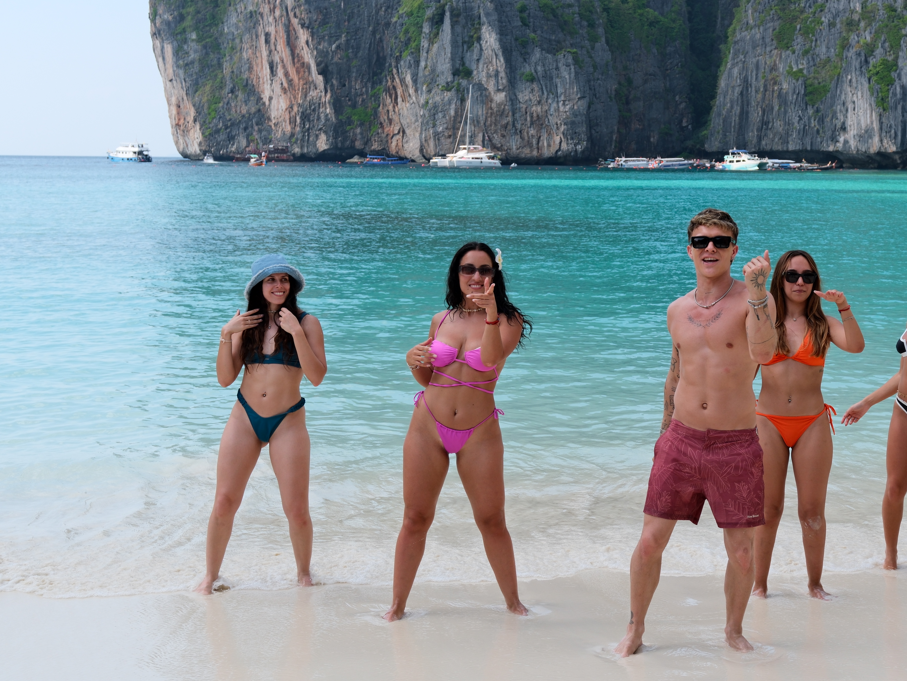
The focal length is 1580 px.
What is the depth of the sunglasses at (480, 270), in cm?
671.5
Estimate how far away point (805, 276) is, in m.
7.17
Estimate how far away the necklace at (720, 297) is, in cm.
615.0
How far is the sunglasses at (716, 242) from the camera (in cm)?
611.4
